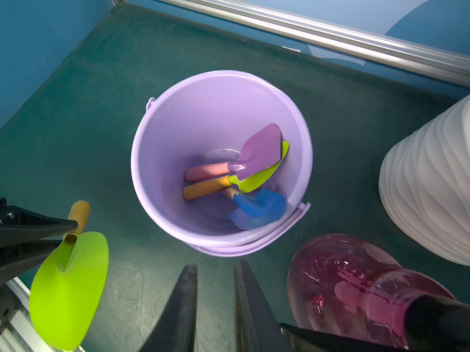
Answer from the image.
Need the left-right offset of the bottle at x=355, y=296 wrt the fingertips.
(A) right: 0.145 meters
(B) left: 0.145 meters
A
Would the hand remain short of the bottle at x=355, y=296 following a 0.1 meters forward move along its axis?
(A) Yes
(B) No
B
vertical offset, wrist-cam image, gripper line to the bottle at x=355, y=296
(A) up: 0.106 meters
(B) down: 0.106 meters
B
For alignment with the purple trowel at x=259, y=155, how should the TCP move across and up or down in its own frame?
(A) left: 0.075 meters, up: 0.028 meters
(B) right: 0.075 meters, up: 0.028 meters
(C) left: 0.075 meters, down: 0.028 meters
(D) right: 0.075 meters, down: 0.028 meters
D
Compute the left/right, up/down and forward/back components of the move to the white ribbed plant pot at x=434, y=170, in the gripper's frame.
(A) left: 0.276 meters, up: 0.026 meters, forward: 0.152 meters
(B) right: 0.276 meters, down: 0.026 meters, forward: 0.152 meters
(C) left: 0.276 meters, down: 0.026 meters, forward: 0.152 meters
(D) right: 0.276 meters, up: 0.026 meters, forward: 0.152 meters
B
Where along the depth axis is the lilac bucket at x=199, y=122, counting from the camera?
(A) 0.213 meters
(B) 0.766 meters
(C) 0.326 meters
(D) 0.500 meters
C
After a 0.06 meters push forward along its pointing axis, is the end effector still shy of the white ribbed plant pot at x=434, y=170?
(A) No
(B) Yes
B
